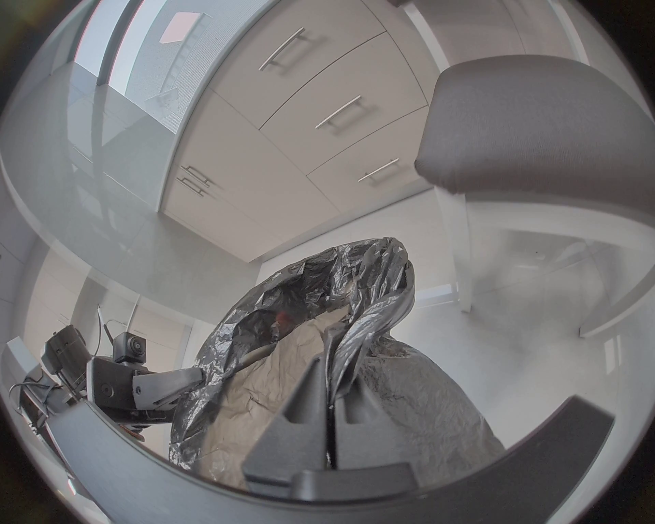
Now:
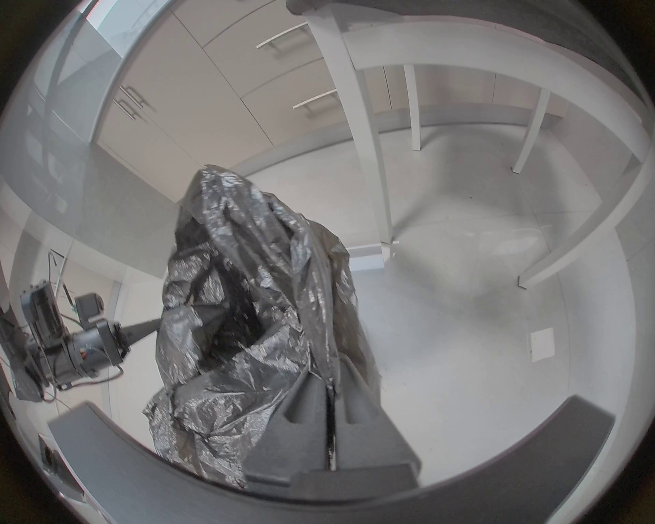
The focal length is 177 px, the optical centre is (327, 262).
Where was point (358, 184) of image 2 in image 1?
[431, 250]
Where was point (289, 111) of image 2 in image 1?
[354, 183]
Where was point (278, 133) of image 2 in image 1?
[345, 203]
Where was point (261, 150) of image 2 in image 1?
[329, 218]
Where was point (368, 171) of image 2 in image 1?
[462, 280]
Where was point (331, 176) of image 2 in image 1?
[403, 241]
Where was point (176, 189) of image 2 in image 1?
[249, 252]
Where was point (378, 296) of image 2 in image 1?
[462, 363]
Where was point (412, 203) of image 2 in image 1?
[486, 268]
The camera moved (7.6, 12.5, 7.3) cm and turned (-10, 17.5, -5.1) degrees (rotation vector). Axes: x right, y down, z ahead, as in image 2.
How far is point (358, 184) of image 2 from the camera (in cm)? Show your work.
In image 1: (431, 250)
Lens distortion: too large to triangulate
Depth by eye ≈ 51.0 cm
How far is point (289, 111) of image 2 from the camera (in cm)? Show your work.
In image 1: (354, 183)
Lens distortion: too large to triangulate
Depth by eye ≈ 47.4 cm
